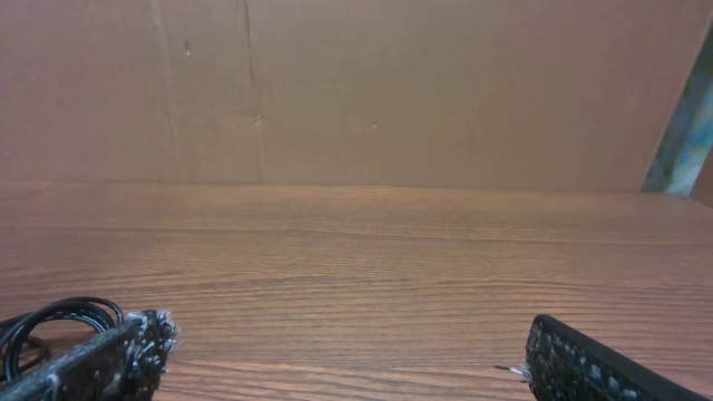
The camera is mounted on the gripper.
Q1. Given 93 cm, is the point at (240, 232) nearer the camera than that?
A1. Yes

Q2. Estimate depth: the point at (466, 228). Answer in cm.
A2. 50.9 cm

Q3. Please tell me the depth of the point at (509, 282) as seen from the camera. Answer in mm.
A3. 401 mm

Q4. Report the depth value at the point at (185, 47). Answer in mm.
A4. 555 mm

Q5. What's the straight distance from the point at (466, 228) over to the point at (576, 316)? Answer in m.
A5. 0.182 m

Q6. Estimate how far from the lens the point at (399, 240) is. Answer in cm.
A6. 48.2 cm

